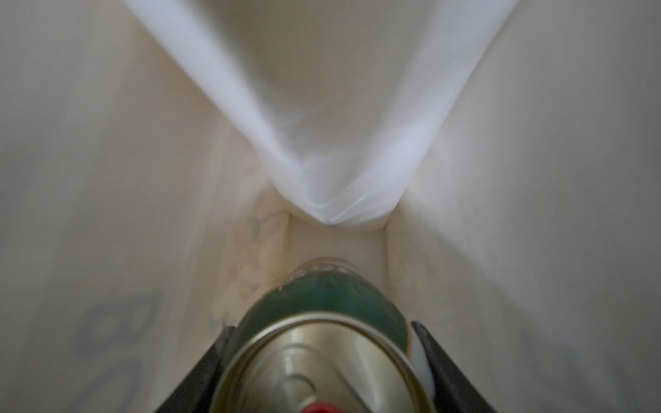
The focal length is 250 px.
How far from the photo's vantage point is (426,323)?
0.572 ft

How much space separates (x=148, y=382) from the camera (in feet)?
0.543

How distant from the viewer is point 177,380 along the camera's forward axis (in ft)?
0.548

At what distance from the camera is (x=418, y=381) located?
6.9cm

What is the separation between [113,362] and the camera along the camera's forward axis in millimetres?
158

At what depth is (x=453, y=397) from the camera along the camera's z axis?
6.4 centimetres

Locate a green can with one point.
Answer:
[317,298]

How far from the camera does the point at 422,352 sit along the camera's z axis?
7.9cm

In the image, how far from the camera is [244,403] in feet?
0.214
